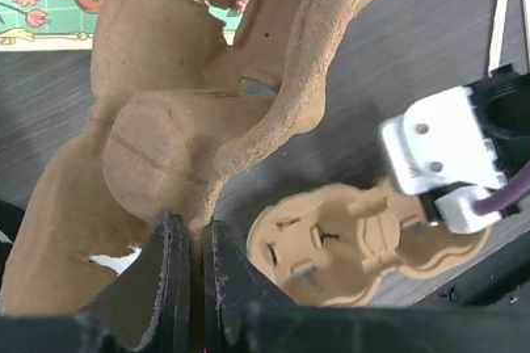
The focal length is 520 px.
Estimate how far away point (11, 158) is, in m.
0.375
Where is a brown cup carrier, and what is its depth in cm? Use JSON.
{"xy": [328, 243], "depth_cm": 42.1}
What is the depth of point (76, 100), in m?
0.387
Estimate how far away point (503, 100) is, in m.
0.296
